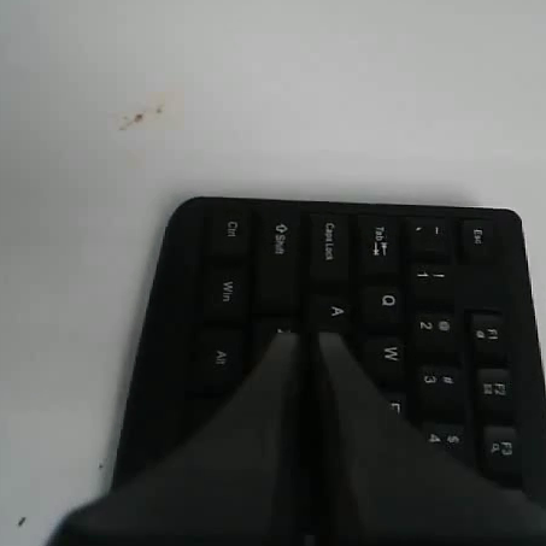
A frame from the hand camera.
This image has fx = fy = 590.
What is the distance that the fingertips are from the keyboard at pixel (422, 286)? 4.3 in
